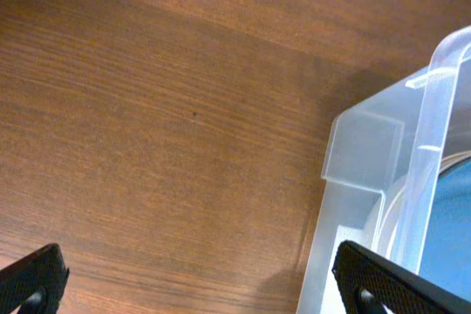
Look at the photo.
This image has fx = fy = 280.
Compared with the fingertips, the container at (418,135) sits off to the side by 0.116 m right.
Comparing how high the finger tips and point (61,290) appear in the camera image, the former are higher.
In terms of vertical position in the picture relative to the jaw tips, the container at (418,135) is further up.
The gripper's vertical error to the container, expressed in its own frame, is 0.017 m up.
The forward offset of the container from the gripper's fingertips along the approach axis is 0.070 m.
